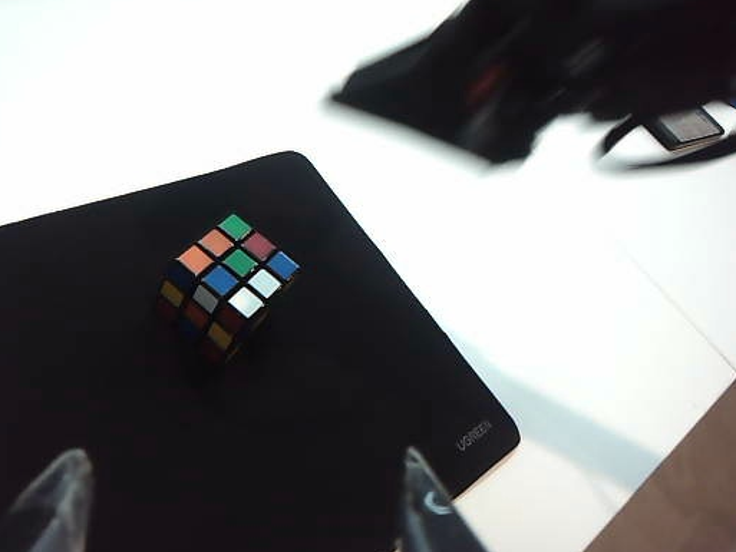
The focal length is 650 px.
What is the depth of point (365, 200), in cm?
55.9
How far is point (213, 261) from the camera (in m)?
0.381
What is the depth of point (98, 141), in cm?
48.4
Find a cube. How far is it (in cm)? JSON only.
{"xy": [218, 287], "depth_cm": 37.1}
